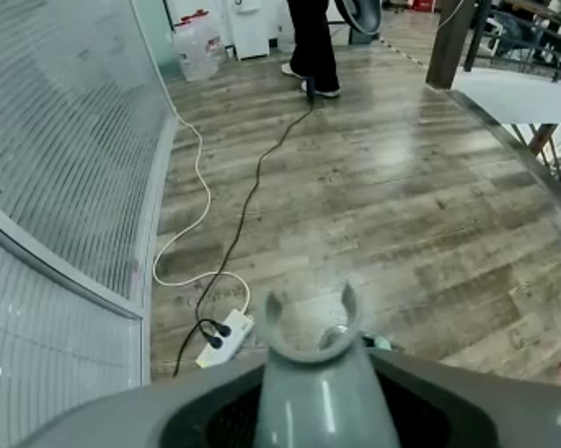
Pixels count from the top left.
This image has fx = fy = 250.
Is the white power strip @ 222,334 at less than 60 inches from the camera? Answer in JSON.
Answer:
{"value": true}
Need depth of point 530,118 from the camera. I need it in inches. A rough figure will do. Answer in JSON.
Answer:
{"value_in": 69}
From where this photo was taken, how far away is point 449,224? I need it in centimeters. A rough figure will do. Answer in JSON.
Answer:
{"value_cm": 86}
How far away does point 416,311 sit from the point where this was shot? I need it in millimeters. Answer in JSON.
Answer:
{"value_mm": 697}
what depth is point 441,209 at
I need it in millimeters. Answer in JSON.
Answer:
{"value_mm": 909}
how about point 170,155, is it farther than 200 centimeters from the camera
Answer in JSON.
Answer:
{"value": false}
